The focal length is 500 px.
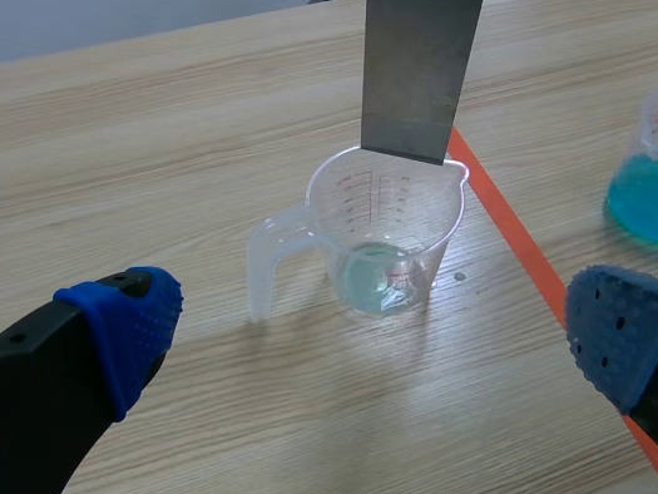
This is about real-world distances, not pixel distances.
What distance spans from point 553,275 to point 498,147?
0.452 ft

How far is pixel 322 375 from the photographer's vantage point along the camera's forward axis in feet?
1.040

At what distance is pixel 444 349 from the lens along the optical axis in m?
0.325

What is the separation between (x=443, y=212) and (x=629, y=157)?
15.7 centimetres

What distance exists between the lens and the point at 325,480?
0.278 m

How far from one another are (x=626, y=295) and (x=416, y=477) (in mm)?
224

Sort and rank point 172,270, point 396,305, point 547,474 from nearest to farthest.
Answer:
1. point 547,474
2. point 396,305
3. point 172,270

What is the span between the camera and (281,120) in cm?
46.9

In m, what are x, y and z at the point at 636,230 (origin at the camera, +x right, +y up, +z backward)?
(0.233, 0.013, -0.369)

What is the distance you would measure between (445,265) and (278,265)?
0.408 feet

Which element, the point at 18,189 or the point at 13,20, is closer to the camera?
the point at 18,189

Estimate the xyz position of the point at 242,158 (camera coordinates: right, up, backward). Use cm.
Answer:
(-7.6, 7.8, -44.0)

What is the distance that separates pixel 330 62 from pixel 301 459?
398 mm

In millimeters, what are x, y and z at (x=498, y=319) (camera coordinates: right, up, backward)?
(117, -50, -338)

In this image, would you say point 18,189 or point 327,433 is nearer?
point 327,433

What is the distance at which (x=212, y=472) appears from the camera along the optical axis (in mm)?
283

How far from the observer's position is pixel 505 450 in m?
0.285

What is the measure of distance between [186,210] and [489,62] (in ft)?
1.134

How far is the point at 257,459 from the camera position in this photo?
0.287 m

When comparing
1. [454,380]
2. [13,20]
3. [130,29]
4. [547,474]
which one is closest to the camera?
[547,474]

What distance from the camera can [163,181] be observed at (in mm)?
426

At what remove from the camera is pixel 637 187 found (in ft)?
1.161

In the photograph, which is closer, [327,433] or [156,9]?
[327,433]
